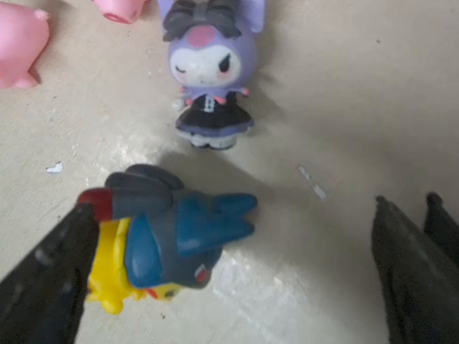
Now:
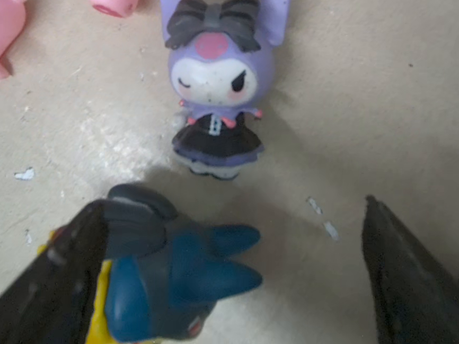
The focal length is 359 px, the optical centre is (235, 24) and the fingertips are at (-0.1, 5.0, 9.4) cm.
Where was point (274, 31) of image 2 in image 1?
[255, 21]
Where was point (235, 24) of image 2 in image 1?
[218, 15]
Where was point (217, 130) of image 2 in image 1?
[211, 107]
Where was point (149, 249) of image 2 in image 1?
[159, 209]
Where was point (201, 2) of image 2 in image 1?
[191, 1]
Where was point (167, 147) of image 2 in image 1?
[173, 131]
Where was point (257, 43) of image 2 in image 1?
[238, 30]
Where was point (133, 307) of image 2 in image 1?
[147, 258]
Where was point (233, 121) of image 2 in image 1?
[224, 99]
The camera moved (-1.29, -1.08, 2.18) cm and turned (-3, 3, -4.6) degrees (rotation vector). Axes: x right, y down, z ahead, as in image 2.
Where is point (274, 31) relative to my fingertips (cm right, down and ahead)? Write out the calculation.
In image 1: (255, 21)
Lens distortion: small
Without the rotation = (255, 21) rotated by (3, -3, 4.6) degrees = (237, 3)
Parallax in x = 237 - 274 = -37 px
Pixels from centre = 237 - 235 = 2 px
Depth = (focal length × move right - pixels from centre × move ahead) / parallax = (359 × (-1.29) - 2 × 2.18) / (-37) = (-463.11 - 4.36) / (-37) = -467.47 / (-37) = 12.6 cm
Right of the camera = (x - centre x) × depth / focal length = (274 - 235) × 12.6 / 359 = 1.4 cm
Down from the camera = (y - centre y) × depth / focal length = (31 - 24) × 12.6 / 359 = 0.2 cm
Offset = (right, down, depth) - fingertips = (1.4, 0.2, 12.6) - (-0.1, 5.0, 9.4) = (1.5, -4.8, 3.2) cm
Between the fingers? no
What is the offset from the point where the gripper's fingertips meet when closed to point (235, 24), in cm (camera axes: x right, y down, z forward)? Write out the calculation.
In image 1: (218, 15)
Lens distortion: small
Without the rotation = (218, 15) rotated by (3, -3, 4.6) degrees = (201, -6)
Parallax in x = 201 - 235 = -34 px
Pixels from centre = 201 - 235 = -34 px
Depth = (focal length × move right - pixels from centre × move ahead) / parallax = (359 × (-1.29) - (-34) × 2.18) / (-34) = (-463.11 - (-74.12)) / (-34) = -388.99 / (-34) = 11.4 cm
Right of the camera = (x - centre x) × depth / focal length = (235 - 235) × 11.4 / 359 = 0.0 cm
Down from the camera = (y - centre y) × depth / focal length = (24 - 24) × 11.4 / 359 = 0.0 cm
Offset = (right, down, depth) - fingertips = (0.0, 0.0, 11.4) - (-0.1, 5.0, 9.4) = (0.1, -5.0, 2.0) cm
Between the fingers? no
